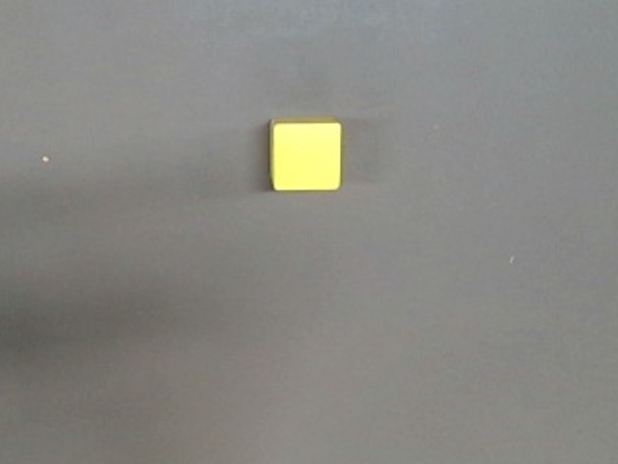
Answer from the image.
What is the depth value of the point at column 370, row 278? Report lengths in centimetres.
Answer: about 64.1 centimetres
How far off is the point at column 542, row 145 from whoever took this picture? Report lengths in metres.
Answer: about 0.626 metres
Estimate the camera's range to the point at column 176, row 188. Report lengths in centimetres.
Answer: about 61.0 centimetres
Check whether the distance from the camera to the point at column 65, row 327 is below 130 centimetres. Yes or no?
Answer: yes
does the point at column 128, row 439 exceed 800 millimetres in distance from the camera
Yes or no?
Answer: no
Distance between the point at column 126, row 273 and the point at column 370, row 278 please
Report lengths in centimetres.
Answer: about 20.4 centimetres
